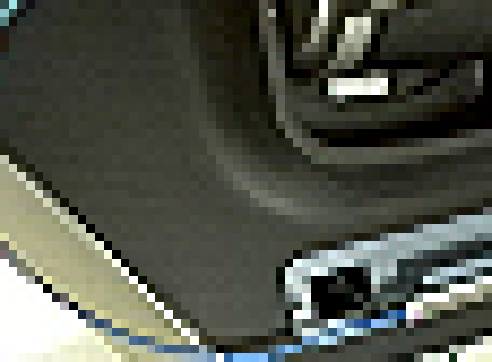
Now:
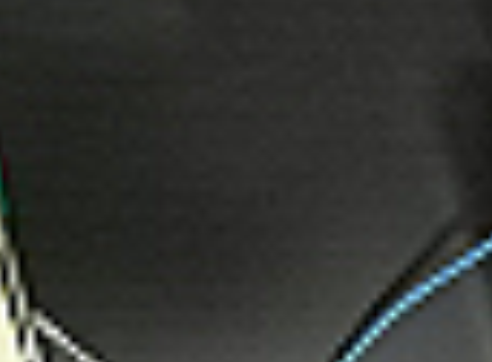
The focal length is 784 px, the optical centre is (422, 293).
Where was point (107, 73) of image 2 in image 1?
out of view
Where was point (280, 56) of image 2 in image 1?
out of view
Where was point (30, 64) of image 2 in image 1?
out of view
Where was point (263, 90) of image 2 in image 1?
out of view
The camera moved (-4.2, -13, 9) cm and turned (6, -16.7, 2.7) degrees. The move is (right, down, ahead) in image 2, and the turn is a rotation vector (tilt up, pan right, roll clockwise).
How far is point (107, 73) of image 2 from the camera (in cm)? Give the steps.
Same point in image 1: out of view, so can't triangulate
Depth ≈ 33.1 cm
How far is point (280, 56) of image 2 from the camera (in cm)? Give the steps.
Same point in image 1: out of view, so can't triangulate
Depth ≈ 34.5 cm
